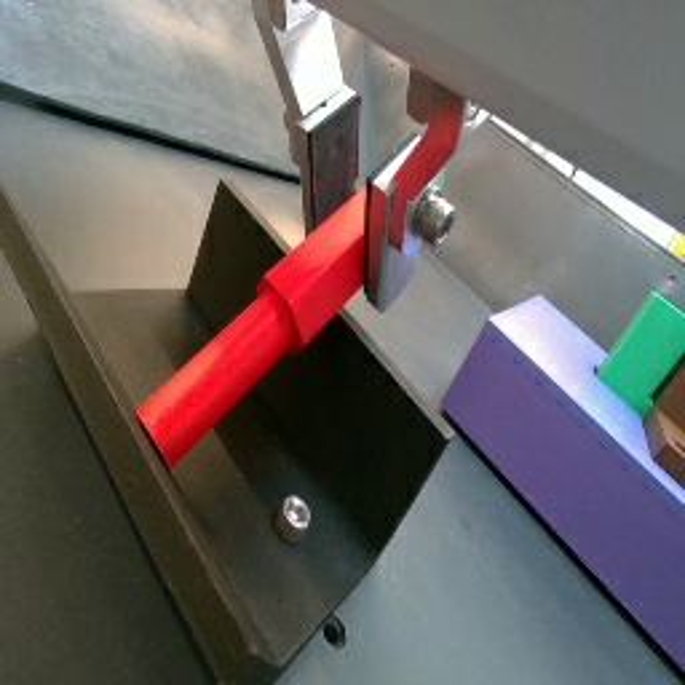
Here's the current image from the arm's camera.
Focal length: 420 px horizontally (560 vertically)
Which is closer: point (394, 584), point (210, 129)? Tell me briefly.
Point (394, 584), it seems.
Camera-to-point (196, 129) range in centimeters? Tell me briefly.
Depth: 33.0 centimetres.
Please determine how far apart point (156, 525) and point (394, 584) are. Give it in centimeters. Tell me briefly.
Looks like 9.8 centimetres.
